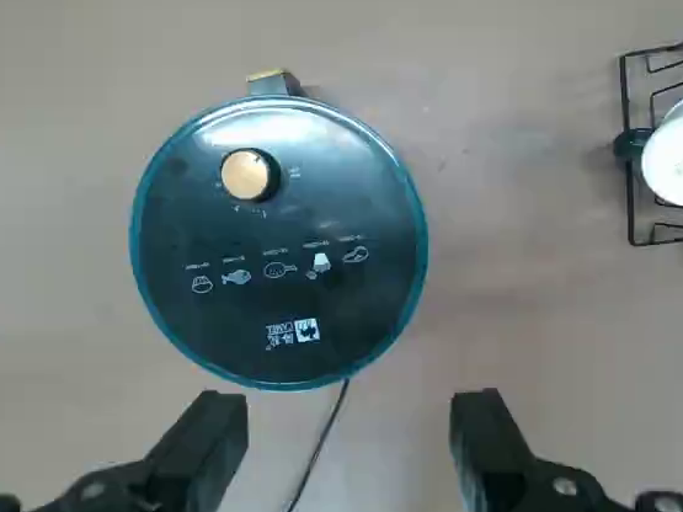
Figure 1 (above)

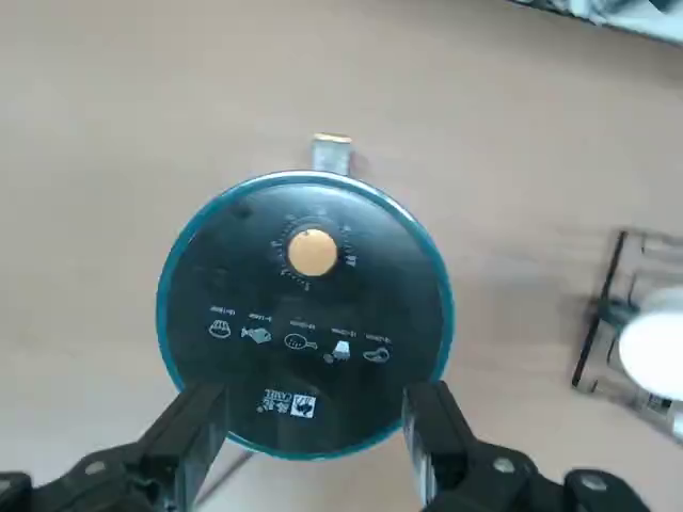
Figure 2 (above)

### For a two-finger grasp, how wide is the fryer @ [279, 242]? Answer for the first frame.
About 209 millimeters.

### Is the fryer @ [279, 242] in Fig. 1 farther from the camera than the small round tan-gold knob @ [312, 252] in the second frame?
Yep.

